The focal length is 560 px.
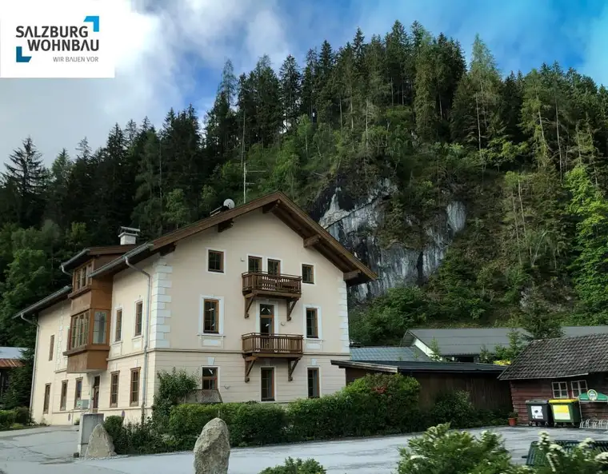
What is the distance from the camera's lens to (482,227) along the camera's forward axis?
65688mm

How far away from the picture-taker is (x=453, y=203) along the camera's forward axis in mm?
66688

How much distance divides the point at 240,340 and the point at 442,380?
361 inches

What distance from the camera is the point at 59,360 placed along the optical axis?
31.7 meters

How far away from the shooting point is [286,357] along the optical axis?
24438 mm

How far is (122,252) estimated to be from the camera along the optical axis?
26266mm

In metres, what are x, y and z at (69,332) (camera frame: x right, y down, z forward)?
(-12.12, 4.96, 28.83)

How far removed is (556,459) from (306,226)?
22.2 meters

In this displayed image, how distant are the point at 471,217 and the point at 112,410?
52.2 metres

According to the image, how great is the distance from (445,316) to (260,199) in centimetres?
3634

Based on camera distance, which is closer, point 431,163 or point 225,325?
point 225,325

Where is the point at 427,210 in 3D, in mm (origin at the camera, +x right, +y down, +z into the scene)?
(14454, -3087, 65312)

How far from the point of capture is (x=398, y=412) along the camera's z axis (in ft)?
72.7

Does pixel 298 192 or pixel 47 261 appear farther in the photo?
pixel 298 192

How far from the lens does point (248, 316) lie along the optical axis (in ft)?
81.4

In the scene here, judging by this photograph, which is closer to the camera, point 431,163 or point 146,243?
point 146,243

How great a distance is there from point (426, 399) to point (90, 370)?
15.1m

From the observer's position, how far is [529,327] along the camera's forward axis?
3152 centimetres

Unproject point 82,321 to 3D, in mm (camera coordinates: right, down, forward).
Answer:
(-10540, 4026, 26516)

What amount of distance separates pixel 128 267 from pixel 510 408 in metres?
18.9

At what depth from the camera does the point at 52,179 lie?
77500 mm

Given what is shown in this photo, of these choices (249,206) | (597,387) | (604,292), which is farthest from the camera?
(604,292)

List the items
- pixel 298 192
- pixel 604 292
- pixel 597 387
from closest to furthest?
1. pixel 597 387
2. pixel 604 292
3. pixel 298 192
